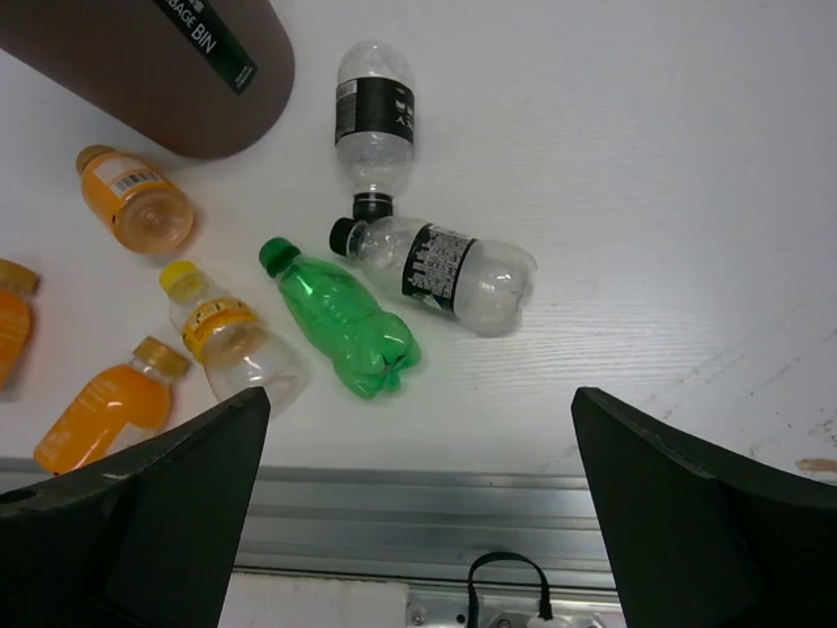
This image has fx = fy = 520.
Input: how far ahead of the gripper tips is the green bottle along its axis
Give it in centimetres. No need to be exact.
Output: 16 cm.
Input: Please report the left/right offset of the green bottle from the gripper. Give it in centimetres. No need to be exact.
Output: 5 cm left.
